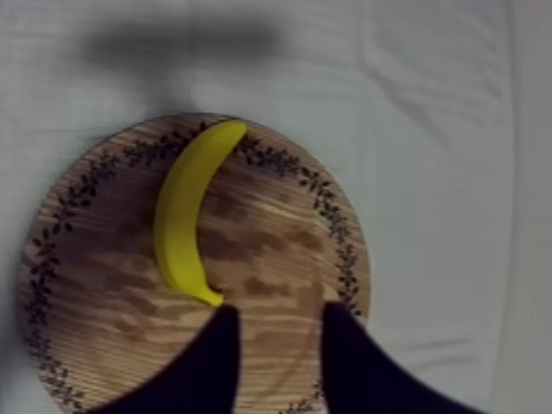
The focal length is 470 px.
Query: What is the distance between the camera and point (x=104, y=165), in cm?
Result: Approx. 33.6cm
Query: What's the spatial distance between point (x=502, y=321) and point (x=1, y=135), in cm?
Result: Approx. 54.9cm
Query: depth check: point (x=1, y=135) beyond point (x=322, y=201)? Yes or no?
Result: No
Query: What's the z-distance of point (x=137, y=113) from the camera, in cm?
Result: Approx. 35.0cm
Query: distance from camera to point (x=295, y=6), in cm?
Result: Approx. 38.7cm
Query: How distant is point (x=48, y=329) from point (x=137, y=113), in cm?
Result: Approx. 18.6cm
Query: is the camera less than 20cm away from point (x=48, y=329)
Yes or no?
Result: No
